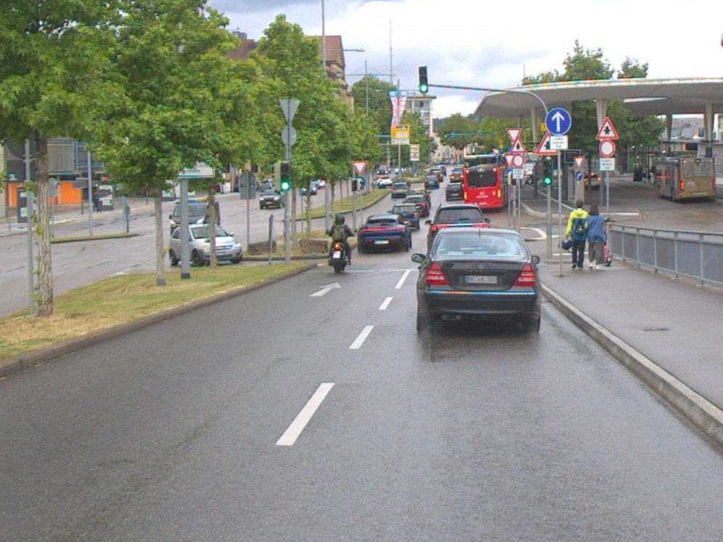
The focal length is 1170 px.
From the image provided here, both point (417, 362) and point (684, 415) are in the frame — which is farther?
point (417, 362)

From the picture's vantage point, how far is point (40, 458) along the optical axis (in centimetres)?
777

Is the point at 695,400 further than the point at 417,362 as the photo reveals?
No

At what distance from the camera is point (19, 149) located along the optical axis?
721 inches

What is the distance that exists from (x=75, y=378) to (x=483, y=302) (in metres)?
5.40

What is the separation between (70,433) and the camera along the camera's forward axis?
338 inches

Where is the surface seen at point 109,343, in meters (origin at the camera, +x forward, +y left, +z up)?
(14.72, 3.05, -0.84)

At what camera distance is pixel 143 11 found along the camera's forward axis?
25.6 m

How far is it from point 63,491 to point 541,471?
2798 mm

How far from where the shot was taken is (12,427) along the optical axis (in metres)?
8.86

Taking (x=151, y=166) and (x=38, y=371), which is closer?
(x=38, y=371)

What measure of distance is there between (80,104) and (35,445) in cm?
756

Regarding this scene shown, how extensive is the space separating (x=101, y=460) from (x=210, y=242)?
27.5 meters

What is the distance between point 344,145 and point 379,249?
9.35m

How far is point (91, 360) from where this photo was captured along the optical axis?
12.9 metres

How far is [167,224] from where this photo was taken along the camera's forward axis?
1031 inches

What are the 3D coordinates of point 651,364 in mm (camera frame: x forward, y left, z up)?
(11113, -2785, -865)

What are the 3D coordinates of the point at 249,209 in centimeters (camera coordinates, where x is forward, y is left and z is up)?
(4663, 438, 232)

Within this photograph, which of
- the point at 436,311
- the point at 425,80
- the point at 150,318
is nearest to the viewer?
the point at 436,311

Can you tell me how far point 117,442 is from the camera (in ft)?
27.1

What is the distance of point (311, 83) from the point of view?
44201mm

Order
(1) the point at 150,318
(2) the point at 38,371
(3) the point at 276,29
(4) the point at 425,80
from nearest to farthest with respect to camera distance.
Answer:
(2) the point at 38,371
(1) the point at 150,318
(4) the point at 425,80
(3) the point at 276,29

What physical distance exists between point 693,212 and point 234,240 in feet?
123
